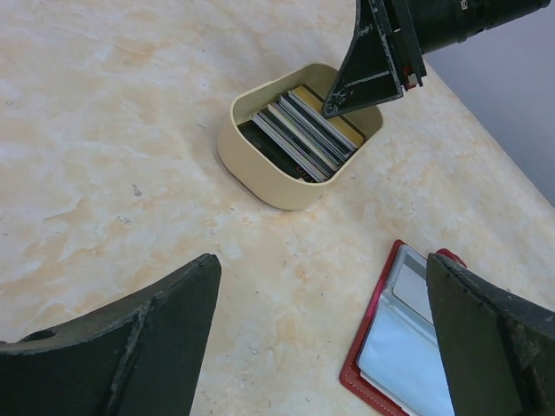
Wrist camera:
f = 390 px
Q: Left or right of the gripper: the tan tray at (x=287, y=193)? Answer in a sentence.
A: Relative to my fingers, the tan tray is on my left.
Q: The tan tray — depth? Answer in a sentence.
A: Relative to the camera, the tan tray sits at a depth of 0.30 m.
